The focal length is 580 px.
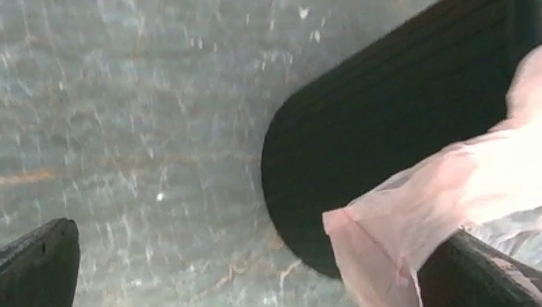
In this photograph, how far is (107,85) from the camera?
42.8 centimetres

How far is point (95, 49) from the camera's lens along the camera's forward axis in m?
0.427

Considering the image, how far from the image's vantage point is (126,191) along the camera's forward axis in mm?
420

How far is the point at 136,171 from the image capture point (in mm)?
427

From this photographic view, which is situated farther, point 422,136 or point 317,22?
point 317,22

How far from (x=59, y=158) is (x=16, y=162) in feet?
0.094

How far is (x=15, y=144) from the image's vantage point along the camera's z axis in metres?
0.385

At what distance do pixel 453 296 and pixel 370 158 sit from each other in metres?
0.244

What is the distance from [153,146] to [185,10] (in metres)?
0.120

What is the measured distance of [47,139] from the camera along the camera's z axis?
0.397 metres

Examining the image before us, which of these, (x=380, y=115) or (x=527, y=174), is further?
(x=380, y=115)

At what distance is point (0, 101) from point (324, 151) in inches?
8.77

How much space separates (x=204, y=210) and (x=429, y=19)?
0.217 m

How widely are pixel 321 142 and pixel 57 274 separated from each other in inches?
11.78

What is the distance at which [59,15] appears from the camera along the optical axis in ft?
1.370

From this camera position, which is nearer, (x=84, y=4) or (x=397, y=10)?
(x=84, y=4)

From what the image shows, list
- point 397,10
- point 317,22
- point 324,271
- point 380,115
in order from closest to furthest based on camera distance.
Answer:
point 380,115
point 324,271
point 317,22
point 397,10

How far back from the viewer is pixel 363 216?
15.2 cm

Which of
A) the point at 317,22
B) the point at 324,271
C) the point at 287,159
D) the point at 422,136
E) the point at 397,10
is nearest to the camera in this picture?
the point at 422,136

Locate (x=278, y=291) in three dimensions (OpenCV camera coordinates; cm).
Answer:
(0.6, 11.2, 47.3)

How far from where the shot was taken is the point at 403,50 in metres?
0.359

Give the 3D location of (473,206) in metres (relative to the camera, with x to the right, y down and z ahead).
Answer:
(0.049, 0.013, 0.144)

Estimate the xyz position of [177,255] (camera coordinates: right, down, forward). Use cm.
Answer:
(-7.0, 7.6, 43.2)
